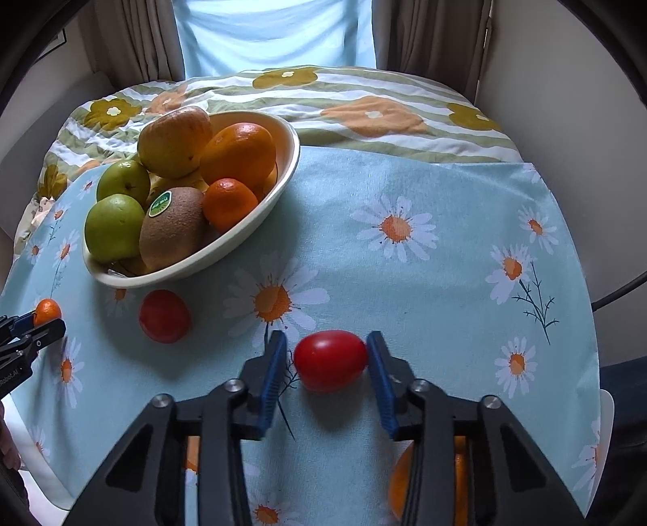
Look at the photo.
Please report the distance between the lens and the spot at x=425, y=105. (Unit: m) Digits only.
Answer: 0.631
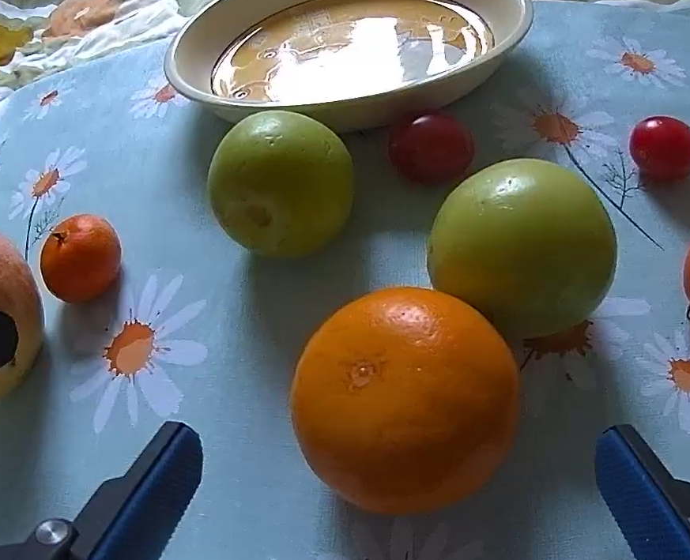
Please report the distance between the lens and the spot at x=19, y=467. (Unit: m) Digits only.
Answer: 0.152
